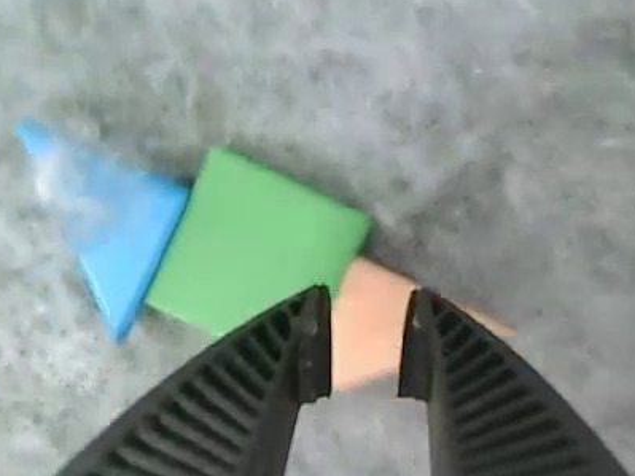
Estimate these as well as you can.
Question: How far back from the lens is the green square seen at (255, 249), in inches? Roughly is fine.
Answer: About 6 in

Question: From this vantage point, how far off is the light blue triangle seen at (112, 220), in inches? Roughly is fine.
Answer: About 6 in

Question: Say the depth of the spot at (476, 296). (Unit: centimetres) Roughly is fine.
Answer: About 15 cm

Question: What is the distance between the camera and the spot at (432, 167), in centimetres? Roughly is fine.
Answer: About 15 cm

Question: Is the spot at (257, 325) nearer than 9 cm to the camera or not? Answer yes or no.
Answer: No

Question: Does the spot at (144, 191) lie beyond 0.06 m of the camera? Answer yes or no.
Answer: Yes

